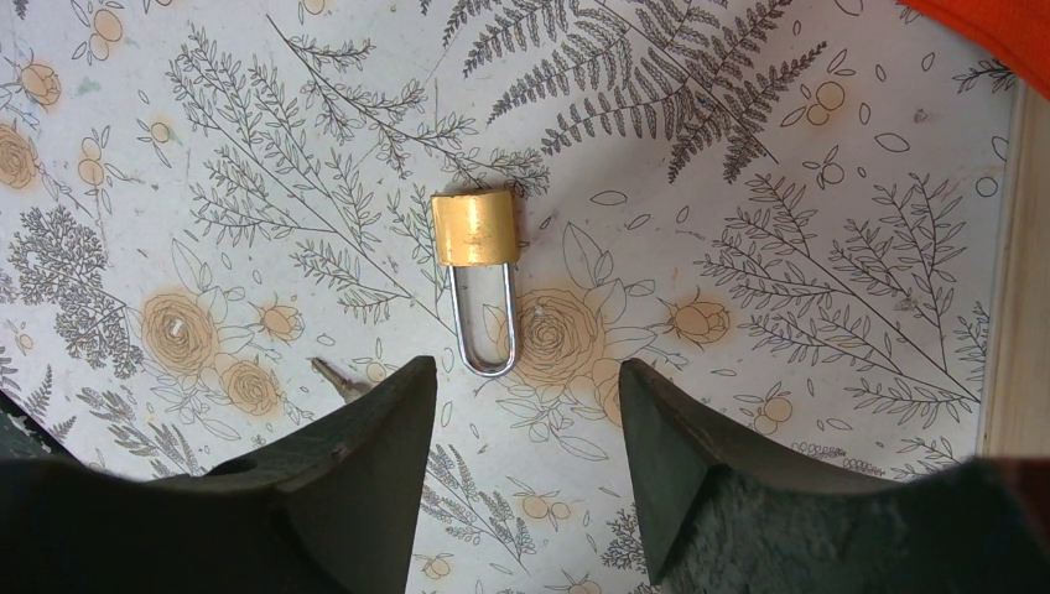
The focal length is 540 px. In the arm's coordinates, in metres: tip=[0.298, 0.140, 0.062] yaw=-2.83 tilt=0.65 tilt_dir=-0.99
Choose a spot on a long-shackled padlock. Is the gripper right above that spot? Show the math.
Long-shackled padlock: pixel (476, 234)
Spot straight below the gripper: (559, 314)
Error right in the image ≈ -0.028 m
Error up in the image ≈ 0.032 m
Image right, in the arm's axes = (cos(yaw), sin(yaw)) = (cos(-2.83), sin(-2.83)) = (-0.952, -0.307)
Image up, in the arm's axes = (-sin(yaw), cos(yaw)) = (0.307, -0.952)
Move = error right · image right + error up · image up = -0.028 · (-0.952, -0.307) + 0.032 · (0.307, -0.952) = (0.036, -0.022) m
Target = tip + move = (0.298, 0.140) + (0.036, -0.022) = (0.334, 0.118) m
Length of the move = √(0.036² + (-0.022)²) = 0.042 m
Lined up (within 0.02 m)? 0.042 ≥ 0.02, so no
